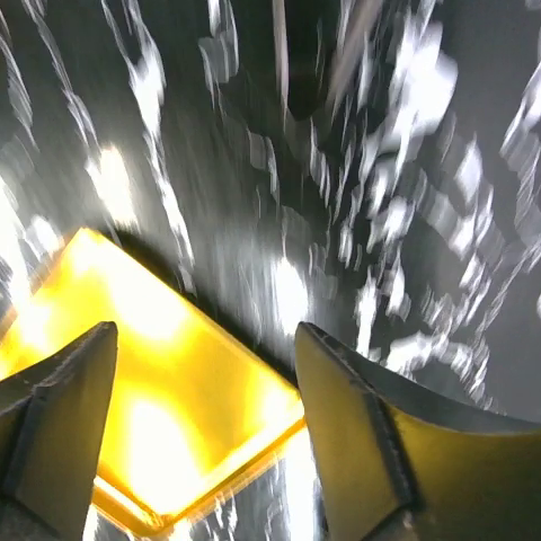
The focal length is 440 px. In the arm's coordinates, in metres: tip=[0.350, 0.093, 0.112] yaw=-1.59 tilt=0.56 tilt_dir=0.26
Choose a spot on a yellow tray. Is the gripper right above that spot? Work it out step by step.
Yellow tray: at (201, 416)
Spot straight below the gripper: (237, 252)
Offset right in the picture ≈ -0.024 m
Offset up in the picture ≈ -0.113 m
Picture right, in the arm's axes = (cos(yaw), sin(yaw)) = (cos(-1.59), sin(-1.59)) = (-0.019, -1.000)
Picture up, in the arm's axes = (-sin(yaw), cos(yaw)) = (1.000, -0.019)
Move = offset right × picture right + offset up × picture up = -0.024 × (-0.019, -1.000) + (-0.113) × (1.000, -0.019) = (-0.113, 0.026) m
Target = tip + move = (0.350, 0.093) + (-0.113, 0.026) = (0.237, 0.119) m
Length of the move = √((-0.113)² + 0.026²) = 0.116 m
Lined up (within 0.02 m)? 0.116 ≥ 0.02, so no
